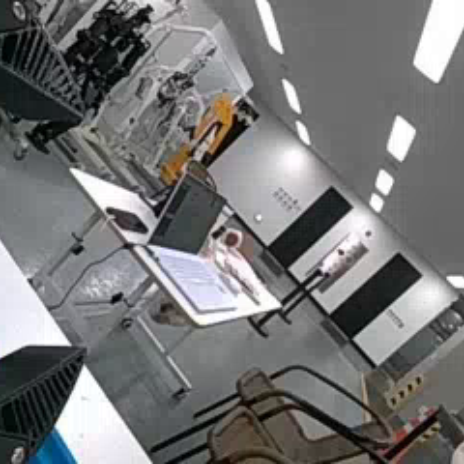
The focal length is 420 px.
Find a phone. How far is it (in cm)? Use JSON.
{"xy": [126, 219], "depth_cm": 120.9}
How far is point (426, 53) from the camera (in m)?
3.193
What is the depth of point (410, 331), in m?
7.996
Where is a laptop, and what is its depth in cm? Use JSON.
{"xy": [192, 211], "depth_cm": 128.5}
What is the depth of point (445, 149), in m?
4.364
